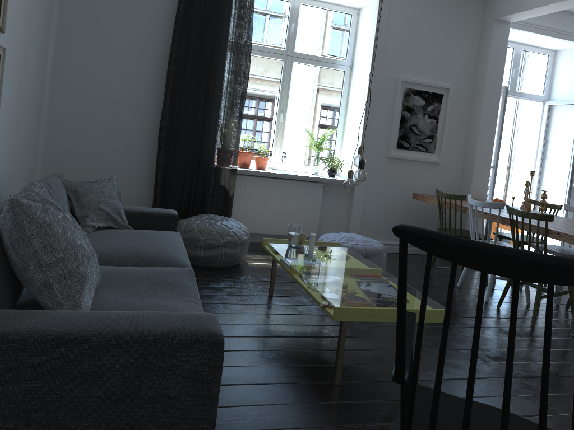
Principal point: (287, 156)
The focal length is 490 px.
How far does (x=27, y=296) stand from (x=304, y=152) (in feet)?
13.1

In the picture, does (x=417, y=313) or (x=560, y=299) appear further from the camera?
(x=560, y=299)

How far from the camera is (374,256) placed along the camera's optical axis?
156 inches

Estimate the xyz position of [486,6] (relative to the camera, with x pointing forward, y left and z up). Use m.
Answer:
(5.68, -2.30, 1.72)

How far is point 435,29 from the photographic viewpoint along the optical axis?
18.2ft

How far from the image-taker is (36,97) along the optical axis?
3934mm

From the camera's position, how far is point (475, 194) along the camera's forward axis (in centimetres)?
562

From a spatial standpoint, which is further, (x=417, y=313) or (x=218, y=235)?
(x=218, y=235)

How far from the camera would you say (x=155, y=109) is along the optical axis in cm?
476

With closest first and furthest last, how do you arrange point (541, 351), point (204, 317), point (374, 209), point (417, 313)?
point (204, 317) → point (417, 313) → point (541, 351) → point (374, 209)

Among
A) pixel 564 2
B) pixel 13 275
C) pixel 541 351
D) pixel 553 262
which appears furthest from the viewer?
pixel 564 2

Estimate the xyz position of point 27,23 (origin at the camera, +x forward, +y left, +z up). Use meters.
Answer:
(3.39, 1.78, 0.91)

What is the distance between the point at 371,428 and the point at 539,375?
1281 millimetres

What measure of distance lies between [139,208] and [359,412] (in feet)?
7.22

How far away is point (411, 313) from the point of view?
60.5 inches

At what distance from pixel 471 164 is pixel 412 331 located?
456 cm

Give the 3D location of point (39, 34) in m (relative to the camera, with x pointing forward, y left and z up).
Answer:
(3.80, 1.91, 0.94)

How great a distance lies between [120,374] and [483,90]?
201 inches

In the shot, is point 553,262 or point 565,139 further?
point 565,139

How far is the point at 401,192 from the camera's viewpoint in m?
5.58

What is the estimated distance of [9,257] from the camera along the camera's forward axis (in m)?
1.70

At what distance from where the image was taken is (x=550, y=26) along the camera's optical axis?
600cm

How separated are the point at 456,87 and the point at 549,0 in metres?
1.29
